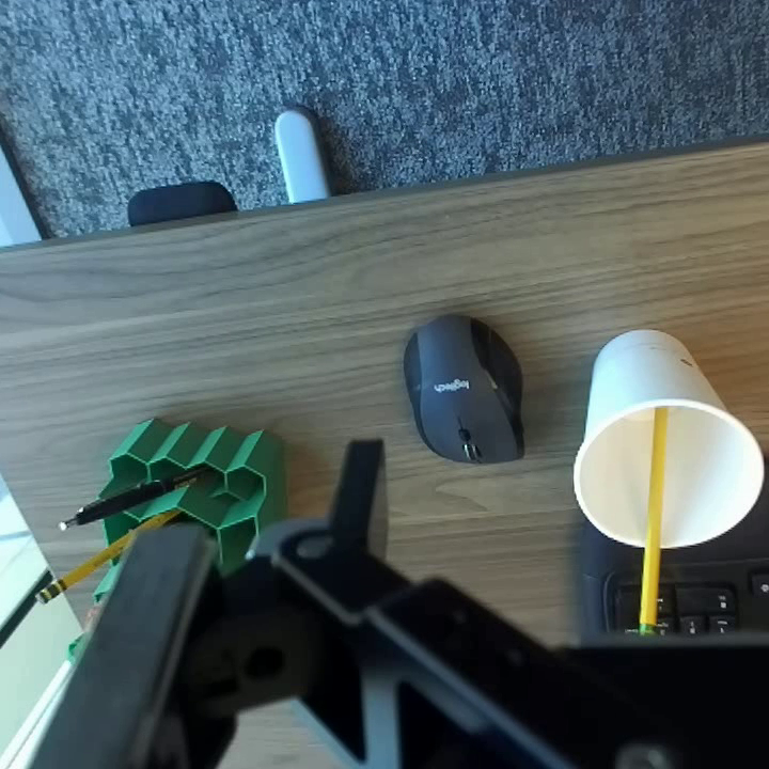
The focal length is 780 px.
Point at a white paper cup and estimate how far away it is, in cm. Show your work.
Position in the image: (648, 375)
Edges: (580, 504), (718, 398)
Apparent span = sqrt((718 - 580)**2 + (504 - 398)**2) = 174 px
Real span ~ 8.6 cm
Distance = focal length * real span / apparent span = 780 * 8.6 / 174 = 38.6 cm
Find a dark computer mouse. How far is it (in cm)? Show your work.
Position in the image: (464, 377)
Edges: (461, 316), (464, 461)
Apparent span = sqrt((464 - 461)**2 + (461 - 316)**2) = 145 px
Real span ~ 8.9 cm
Distance = focal length * real span / apparent span = 780 * 8.9 / 145 = 47.9 cm
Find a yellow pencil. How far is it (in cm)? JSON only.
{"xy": [658, 476], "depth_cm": 42.0}
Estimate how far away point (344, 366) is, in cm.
50.6
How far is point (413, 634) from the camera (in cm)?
8.8
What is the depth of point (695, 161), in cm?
42.2
